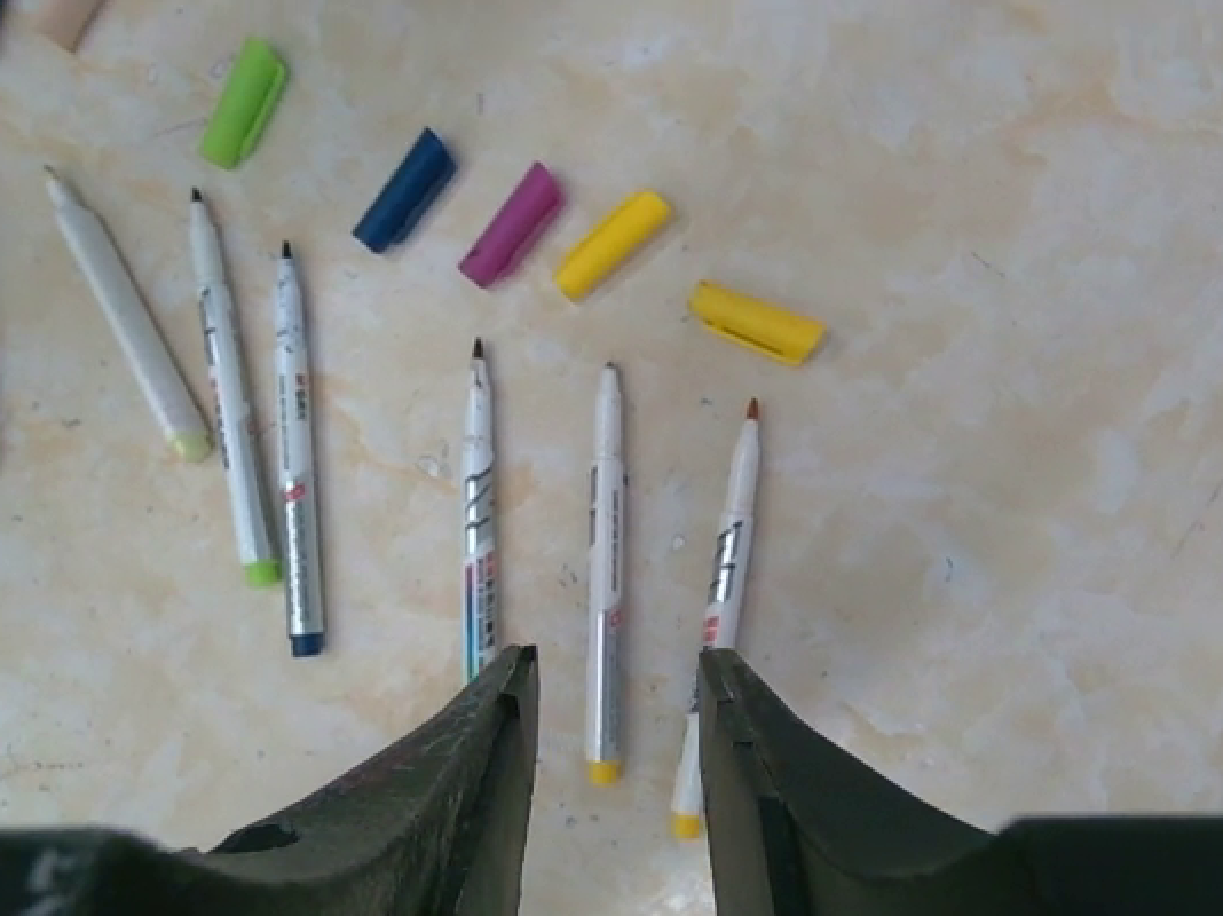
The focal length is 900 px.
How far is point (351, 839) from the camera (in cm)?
7.3
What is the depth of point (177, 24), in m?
0.302
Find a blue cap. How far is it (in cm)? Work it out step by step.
Pixel: (427, 168)
Edge pixels: (369, 246), (443, 146)
Size in pixels = √((443 − 369)² + (246 − 146)²) = 124 px
Actual size ≈ 3.9 cm
Depth = focal length × actual size / size in pixels = 900 × 3.9 / 124 = 28.3 cm
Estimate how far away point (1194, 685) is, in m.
0.267
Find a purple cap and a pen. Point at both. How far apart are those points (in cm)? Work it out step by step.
Purple cap: pixel (534, 202), depth ≈ 28.0 cm
Pen: pixel (218, 317), depth ≈ 29.0 cm
Difference in the image plane ≈ 10.9 cm
Depth difference = 29.0 − 28.0 = 1.0 cm
Distance = √(difference in the image plane² + depth difference²) = √(10.9² + 1.0²) = 10.9 cm
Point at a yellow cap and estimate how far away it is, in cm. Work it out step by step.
Pixel: (752, 324)
Edge pixels: (693, 300), (814, 348)
Size in pixels = √((814 − 693)² + (348 − 300)²) = 130 px
Actual size ≈ 4.0 cm
Depth = focal length × actual size / size in pixels = 900 × 4.0 / 130 = 27.7 cm
